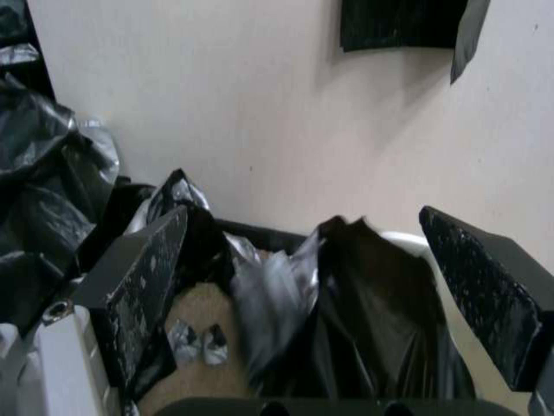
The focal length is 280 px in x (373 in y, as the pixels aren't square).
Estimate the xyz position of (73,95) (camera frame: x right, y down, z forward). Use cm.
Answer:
(-36.7, -15.4, 50.9)

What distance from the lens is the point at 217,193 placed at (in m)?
0.604

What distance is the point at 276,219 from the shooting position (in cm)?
62.8

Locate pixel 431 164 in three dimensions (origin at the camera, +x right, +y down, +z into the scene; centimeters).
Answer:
(29.8, -6.3, 53.1)

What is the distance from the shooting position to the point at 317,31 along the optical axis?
43.0cm

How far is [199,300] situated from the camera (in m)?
0.563

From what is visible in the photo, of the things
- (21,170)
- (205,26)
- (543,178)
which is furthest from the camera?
(543,178)

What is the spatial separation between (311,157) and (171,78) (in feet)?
0.896

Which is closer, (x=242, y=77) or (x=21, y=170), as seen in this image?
(x=21, y=170)

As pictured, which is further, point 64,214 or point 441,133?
point 441,133

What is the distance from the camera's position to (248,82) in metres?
0.477

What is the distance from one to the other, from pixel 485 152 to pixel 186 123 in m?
0.553

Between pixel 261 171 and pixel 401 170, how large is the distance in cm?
27.5

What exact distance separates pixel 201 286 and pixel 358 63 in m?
0.430

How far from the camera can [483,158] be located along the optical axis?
0.516 metres

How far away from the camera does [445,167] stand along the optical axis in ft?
1.744

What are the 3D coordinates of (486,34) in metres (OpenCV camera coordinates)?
(0.317, -0.195, 0.415)

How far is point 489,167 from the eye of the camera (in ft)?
1.724

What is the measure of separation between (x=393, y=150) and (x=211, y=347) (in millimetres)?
433

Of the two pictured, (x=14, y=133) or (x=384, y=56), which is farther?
(x=384, y=56)

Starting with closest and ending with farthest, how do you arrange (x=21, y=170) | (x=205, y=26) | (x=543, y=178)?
(x=21, y=170) → (x=205, y=26) → (x=543, y=178)

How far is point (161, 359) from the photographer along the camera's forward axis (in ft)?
1.572

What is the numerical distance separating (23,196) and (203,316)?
31.2cm
